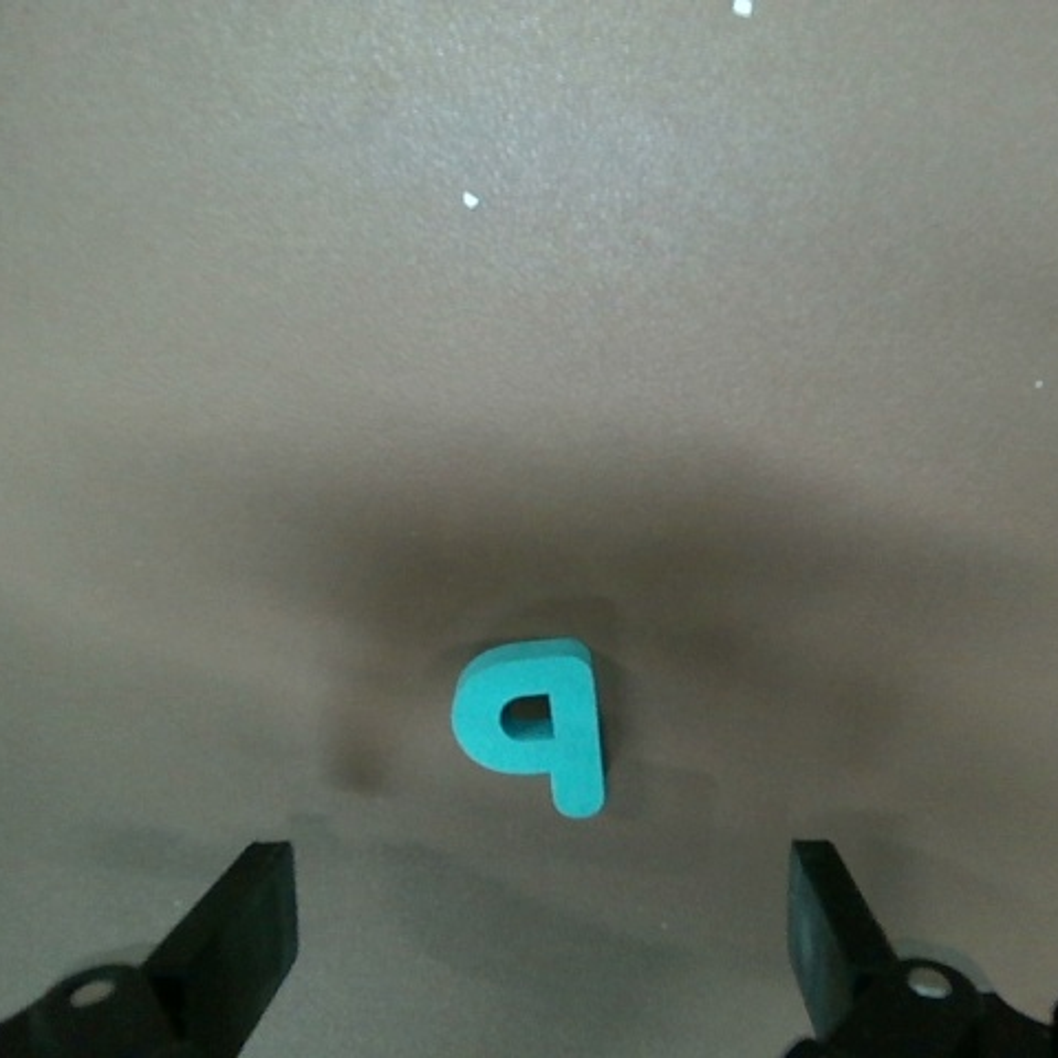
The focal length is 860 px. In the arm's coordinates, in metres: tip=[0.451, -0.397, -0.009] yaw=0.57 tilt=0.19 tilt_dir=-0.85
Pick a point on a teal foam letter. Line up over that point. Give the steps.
Teal foam letter: at (558, 748)
Spot straight below the gripper: (543, 861)
Offset right in the image ≈ 0.003 m
Offset up in the image ≈ 0.029 m
Image right, in the arm's axes = (cos(yaw), sin(yaw)) = (cos(0.57), sin(0.57)) = (0.842, 0.540)
Image up, in the arm's axes = (-sin(yaw), cos(yaw)) = (-0.540, 0.842)
Move = offset right · image right + offset up · image up = 0.003 · (0.842, 0.540) + 0.029 · (-0.540, 0.842) = (-0.013, 0.026) m
Target = tip + move = (0.451, -0.397) + (-0.013, 0.026) = (0.438, -0.371) m
Distance to move = √((-0.013)² + 0.026²) = 0.029 m
Lined up before moving (within 0.02 m)? 0.029 ≥ 0.02, so no
